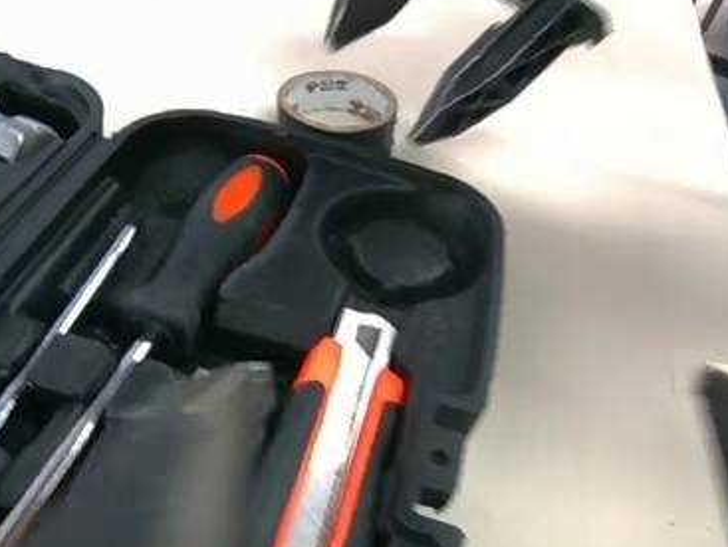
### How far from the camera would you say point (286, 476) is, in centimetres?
19.0

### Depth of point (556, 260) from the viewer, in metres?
0.294

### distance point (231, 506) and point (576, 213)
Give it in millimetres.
250

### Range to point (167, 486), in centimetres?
7.8

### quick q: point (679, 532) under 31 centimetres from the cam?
Yes

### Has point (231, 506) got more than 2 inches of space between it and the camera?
Yes

